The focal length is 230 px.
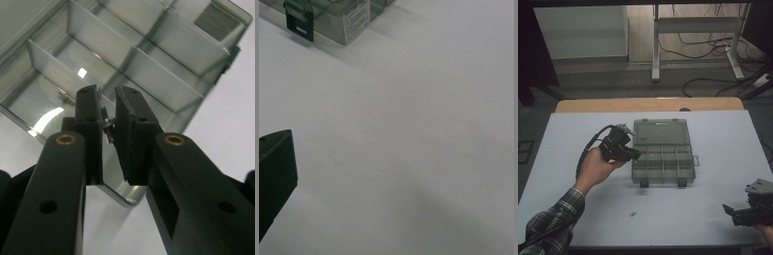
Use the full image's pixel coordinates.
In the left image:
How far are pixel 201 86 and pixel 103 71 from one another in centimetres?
9.7

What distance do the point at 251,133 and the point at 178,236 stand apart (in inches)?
8.04

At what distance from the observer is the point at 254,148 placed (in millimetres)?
239

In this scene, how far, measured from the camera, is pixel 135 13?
222 millimetres

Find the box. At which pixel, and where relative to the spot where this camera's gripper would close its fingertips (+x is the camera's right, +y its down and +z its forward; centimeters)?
(144, 59), offset (2.4, -4.9, 7.8)

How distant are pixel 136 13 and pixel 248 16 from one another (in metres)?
0.10

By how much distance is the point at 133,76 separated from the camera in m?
0.21

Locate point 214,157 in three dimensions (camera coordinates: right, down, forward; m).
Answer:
(0.078, 0.028, 0.224)

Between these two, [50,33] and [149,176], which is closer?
[149,176]

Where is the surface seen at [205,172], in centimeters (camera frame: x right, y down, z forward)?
(2.2, 1.3, 6.9)

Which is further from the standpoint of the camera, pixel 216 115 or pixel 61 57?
pixel 216 115

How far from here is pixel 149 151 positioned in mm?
91

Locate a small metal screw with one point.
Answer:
(108, 125)

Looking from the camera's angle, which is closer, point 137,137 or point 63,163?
point 63,163

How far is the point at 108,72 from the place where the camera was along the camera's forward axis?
21.4 centimetres

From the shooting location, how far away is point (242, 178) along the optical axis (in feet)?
0.74

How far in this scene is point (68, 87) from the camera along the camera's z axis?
0.18 meters

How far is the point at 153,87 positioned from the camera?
0.689ft
